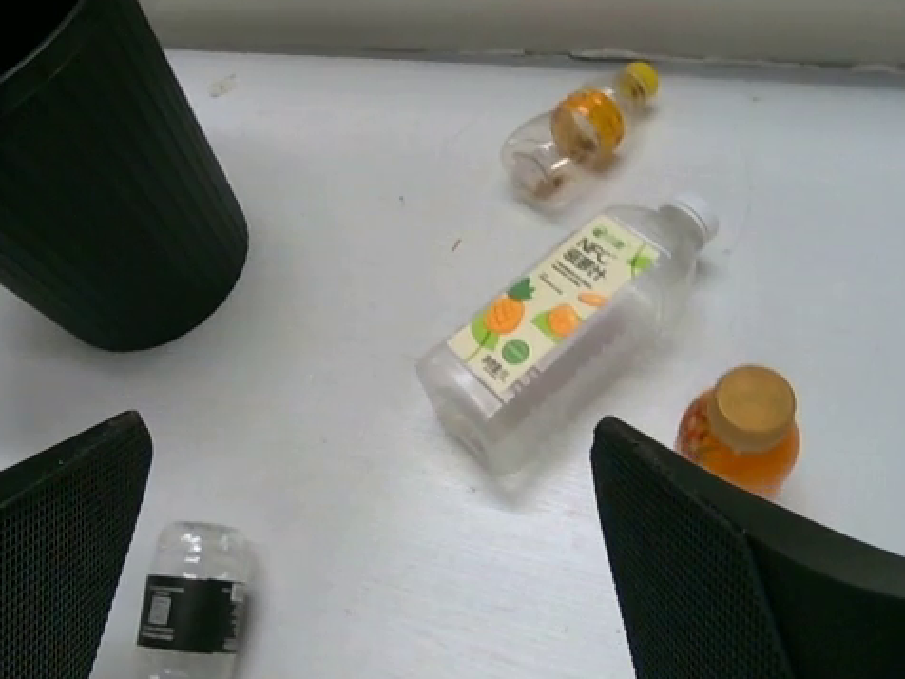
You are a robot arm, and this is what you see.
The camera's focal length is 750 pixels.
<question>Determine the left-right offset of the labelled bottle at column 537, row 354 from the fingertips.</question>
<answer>Right 88 millimeters.</answer>
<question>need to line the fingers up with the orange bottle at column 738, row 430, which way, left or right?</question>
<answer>Right.</answer>
